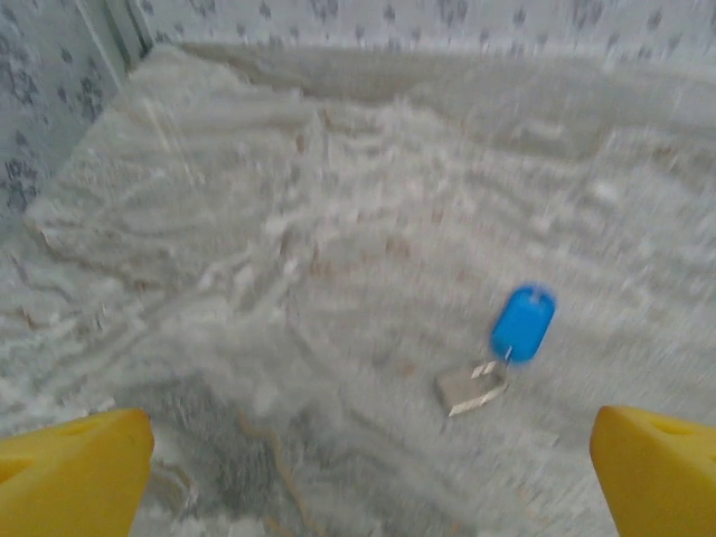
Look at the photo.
Q1. Between point column 7, row 251 and the blue tag at pixel column 523, row 322, how far is it?
A1. 29.5 cm

Q2. Between point column 402, row 512 and point column 79, row 159, how far is it?
A2. 30.8 cm

Q3. Between point column 651, row 245 and point column 662, row 500, how far is it?
A3. 21.9 cm

Q4. Between point column 435, row 354 and point column 241, row 388, how far is it?
A4. 9.4 cm

